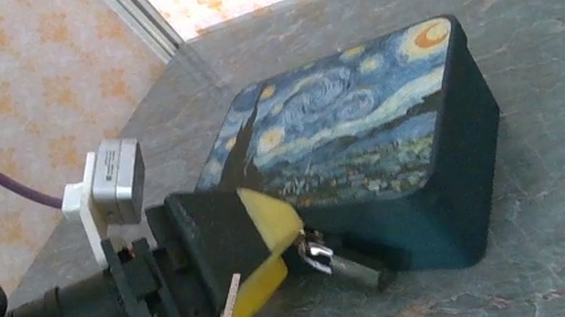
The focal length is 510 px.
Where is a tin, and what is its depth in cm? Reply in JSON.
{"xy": [354, 142], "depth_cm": 27.7}
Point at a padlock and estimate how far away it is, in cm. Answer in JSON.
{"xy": [344, 265], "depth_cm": 28.6}
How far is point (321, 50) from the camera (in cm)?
51.5
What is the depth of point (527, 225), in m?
0.265
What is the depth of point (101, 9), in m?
0.821
